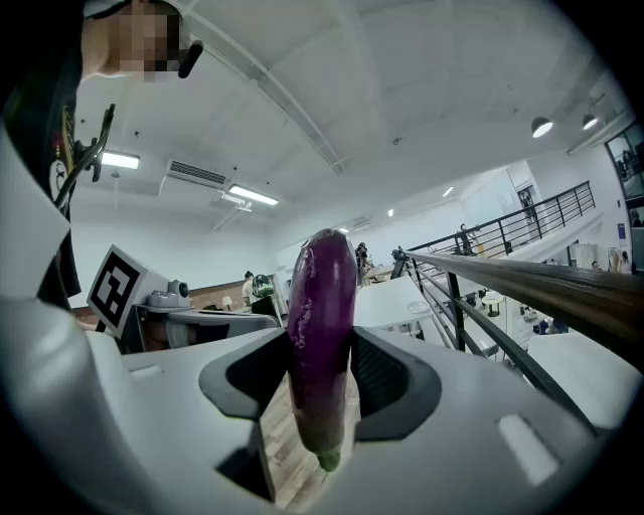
[request] What is the distance between the camera and the surface at 439,227 (meters)? Number only.
[reply] 6.47
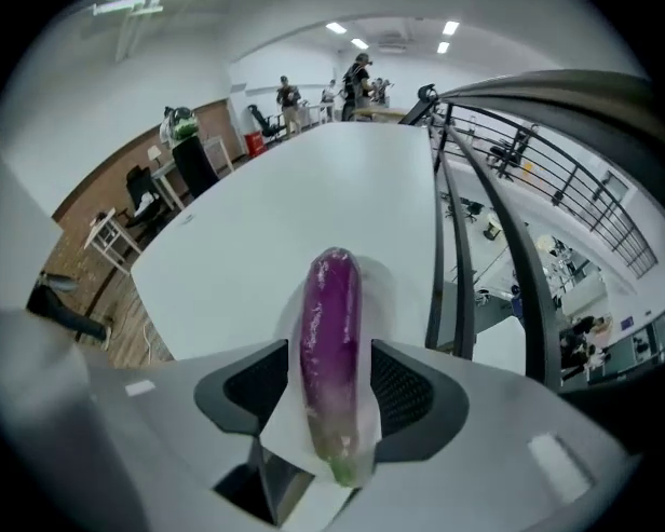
[request] What is the distance between the camera and the surface at 248,324 (meters)? Number only.
[reply] 0.15
